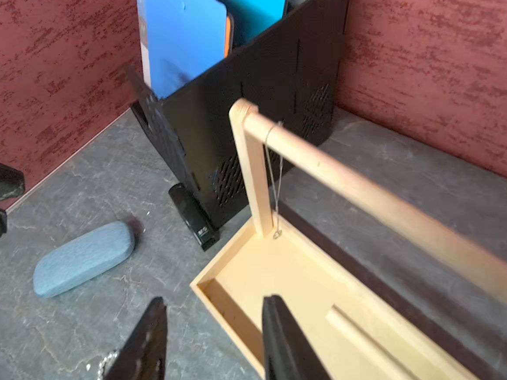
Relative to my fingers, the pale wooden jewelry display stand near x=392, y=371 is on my right.
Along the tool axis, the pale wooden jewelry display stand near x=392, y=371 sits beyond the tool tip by 64mm.
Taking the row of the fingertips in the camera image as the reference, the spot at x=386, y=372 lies below it.
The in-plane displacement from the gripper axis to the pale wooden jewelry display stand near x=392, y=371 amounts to 132mm right and 150mm down.
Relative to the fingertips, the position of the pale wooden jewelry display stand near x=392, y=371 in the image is lower.
